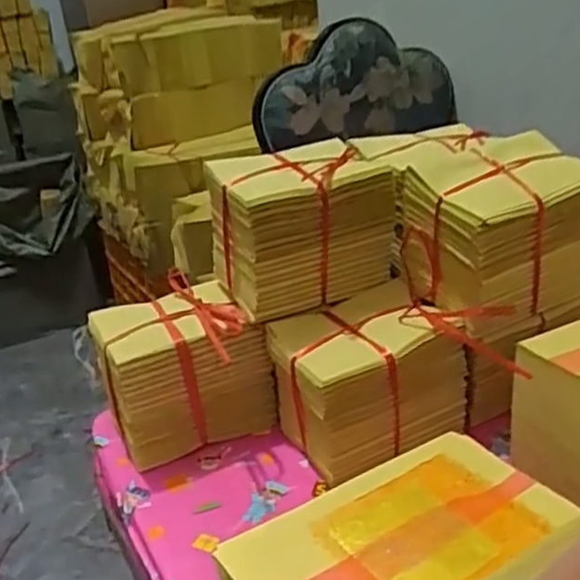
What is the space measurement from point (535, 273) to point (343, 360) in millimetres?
202

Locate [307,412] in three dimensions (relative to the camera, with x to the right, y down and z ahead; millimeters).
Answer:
(17, 116, 665)

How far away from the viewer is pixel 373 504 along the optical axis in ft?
1.713

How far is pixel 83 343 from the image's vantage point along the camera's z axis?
8.240 ft

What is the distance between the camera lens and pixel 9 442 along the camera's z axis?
1.937m

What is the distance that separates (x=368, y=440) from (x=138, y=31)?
5.342 feet

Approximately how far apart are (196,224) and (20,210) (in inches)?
38.88

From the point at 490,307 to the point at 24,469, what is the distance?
1.554m

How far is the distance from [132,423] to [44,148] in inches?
82.20

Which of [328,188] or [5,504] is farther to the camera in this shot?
[5,504]

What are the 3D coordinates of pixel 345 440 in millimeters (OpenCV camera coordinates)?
(53, 143, 669)

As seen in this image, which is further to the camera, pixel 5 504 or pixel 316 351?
pixel 5 504

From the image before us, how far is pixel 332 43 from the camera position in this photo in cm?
134.4

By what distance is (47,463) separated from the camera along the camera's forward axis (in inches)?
73.95

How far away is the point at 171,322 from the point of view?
0.724m

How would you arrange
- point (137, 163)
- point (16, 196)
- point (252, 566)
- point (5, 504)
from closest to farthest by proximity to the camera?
point (252, 566), point (5, 504), point (137, 163), point (16, 196)

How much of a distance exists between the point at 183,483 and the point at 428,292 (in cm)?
31.5

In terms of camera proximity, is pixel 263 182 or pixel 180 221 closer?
pixel 263 182

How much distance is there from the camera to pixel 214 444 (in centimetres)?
74.6

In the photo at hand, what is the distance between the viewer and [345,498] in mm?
523

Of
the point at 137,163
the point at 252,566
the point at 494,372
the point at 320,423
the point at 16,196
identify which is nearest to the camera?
the point at 252,566

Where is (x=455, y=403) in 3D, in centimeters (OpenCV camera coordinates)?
(16.7, 11.5, 70.8)

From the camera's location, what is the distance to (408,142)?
2.587 feet
